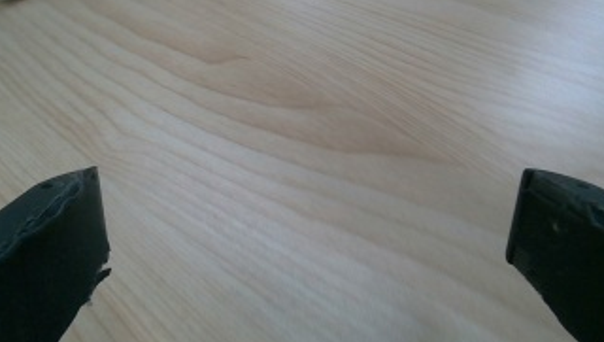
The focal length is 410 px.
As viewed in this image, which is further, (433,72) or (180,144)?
(433,72)

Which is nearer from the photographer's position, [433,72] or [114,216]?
[114,216]

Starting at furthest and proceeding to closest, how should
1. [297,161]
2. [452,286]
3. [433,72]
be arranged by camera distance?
1. [433,72]
2. [297,161]
3. [452,286]

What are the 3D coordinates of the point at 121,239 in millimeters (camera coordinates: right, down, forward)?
(-64, 24, 141)

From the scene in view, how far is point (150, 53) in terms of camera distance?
0.641 feet

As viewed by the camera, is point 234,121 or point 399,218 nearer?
point 399,218

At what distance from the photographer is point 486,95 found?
17.9 centimetres

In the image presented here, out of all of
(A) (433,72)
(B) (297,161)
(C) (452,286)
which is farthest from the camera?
(A) (433,72)

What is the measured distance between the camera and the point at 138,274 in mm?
134

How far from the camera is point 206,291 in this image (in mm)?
131

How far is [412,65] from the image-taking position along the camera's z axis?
0.621ft

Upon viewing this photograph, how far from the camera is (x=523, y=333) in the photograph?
12.6cm

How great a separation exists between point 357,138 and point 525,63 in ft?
0.29

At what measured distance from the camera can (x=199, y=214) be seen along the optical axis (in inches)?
5.76

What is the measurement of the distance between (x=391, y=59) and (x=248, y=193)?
9.5 cm

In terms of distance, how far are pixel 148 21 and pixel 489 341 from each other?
8.11 inches

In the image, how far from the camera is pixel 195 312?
0.418 feet

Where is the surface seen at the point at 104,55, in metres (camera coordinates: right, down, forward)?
(-0.098, -0.057, 0.195)

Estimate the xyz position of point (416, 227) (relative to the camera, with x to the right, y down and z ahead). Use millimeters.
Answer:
(39, 19, 144)

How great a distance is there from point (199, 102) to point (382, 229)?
9.4cm

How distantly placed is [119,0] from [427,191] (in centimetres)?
19.3

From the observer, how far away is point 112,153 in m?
0.16

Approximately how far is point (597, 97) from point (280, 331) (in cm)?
16.1
